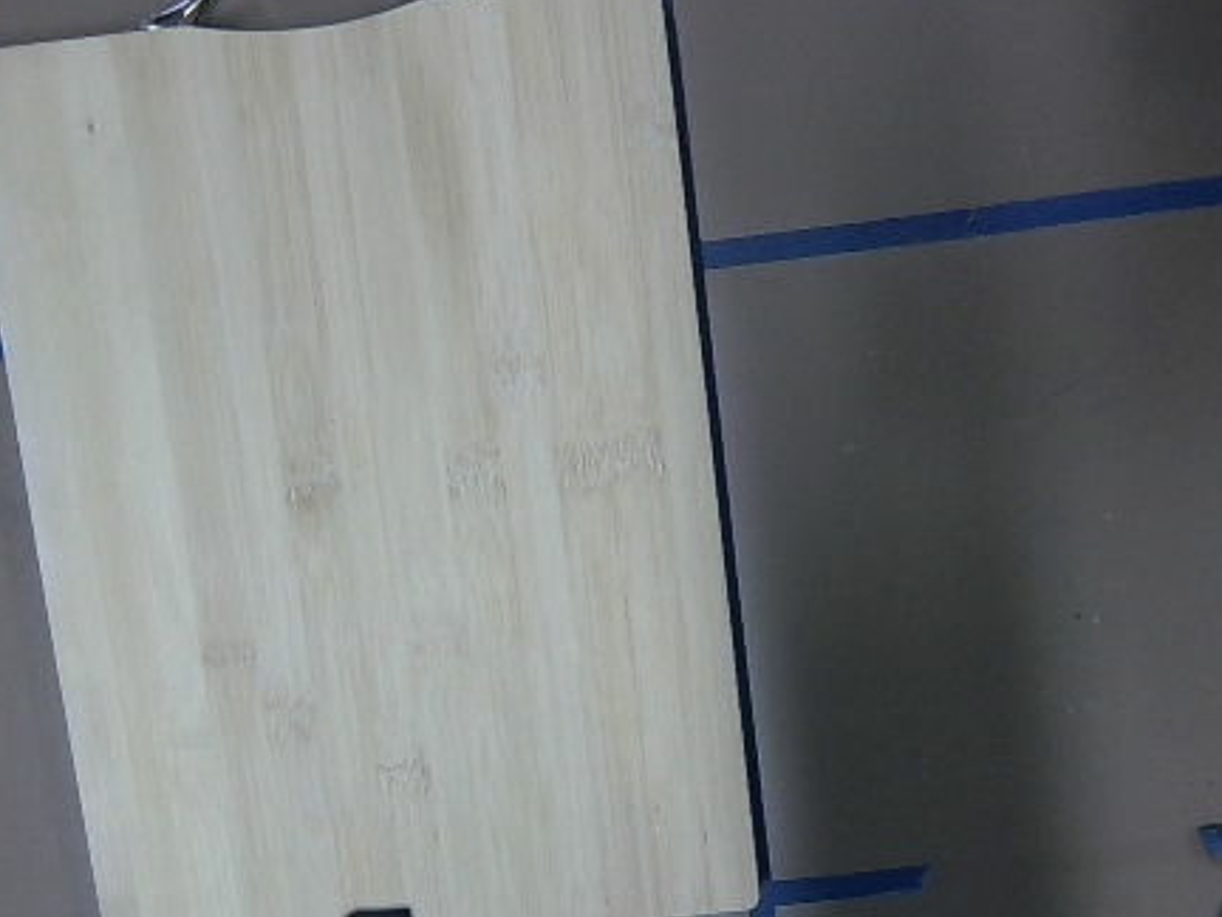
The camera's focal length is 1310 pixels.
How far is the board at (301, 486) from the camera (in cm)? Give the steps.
True size ≈ 24.2 cm
Edges: (33, 517), (710, 439)
Size in pixels = sqrt((710 - 33)^2 + (517 - 439)^2) = 681 px
Distance from the camera = focal length * true size / size in pixels = 1310 * 24.2 / 681 = 46.6 cm
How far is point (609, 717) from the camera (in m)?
0.473
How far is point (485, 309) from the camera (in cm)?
45.6
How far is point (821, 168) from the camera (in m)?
0.460
